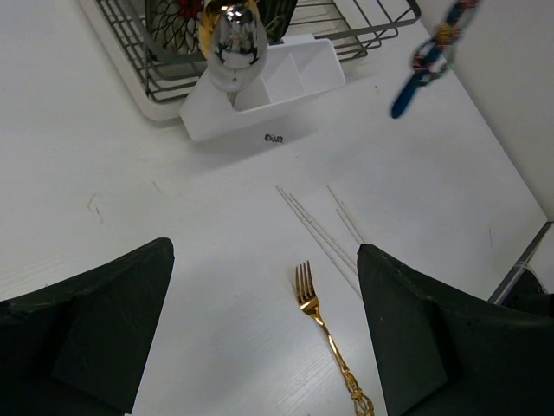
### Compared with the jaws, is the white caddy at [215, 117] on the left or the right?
left

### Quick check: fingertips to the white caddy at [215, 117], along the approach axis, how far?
approximately 17.8 cm

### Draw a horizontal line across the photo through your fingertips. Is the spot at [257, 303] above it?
no

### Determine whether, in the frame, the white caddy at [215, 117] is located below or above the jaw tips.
above

